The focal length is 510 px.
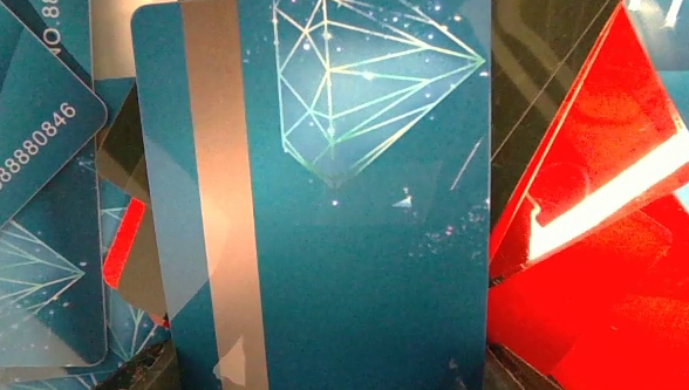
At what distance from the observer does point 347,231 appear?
0.264 ft

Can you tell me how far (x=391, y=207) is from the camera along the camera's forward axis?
0.079 metres

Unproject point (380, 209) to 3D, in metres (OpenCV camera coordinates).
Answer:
(0.005, 0.002, 0.080)

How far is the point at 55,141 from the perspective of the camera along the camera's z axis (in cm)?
8.4

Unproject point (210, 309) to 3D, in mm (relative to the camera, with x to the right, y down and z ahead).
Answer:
(-22, 19, 84)

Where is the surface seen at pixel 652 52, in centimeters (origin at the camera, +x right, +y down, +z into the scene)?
(5.1, -2.4, 8.6)

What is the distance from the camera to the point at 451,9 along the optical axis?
0.234ft

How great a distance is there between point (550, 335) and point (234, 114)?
6.8 centimetres

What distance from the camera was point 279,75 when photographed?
0.075m

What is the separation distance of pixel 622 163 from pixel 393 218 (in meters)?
0.040

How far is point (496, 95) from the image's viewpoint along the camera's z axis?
3.14 inches

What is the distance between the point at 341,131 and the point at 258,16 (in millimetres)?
21

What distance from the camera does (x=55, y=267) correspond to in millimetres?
87

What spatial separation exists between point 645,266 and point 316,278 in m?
0.058

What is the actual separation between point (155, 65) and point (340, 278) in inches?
1.74

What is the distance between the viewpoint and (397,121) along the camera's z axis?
7.6 centimetres

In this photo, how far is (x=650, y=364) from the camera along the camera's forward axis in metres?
0.097
